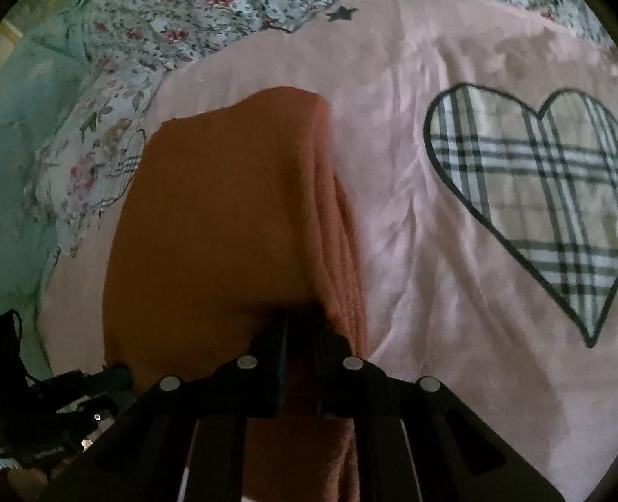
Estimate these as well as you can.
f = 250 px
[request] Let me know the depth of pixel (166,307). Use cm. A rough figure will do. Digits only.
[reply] 15
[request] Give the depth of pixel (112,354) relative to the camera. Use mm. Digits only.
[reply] 165
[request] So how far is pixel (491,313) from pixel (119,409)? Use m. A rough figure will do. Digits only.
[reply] 0.25
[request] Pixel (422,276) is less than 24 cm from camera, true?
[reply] Yes
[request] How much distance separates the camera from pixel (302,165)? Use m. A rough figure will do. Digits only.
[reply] 0.14
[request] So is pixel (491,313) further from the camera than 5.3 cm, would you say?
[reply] Yes
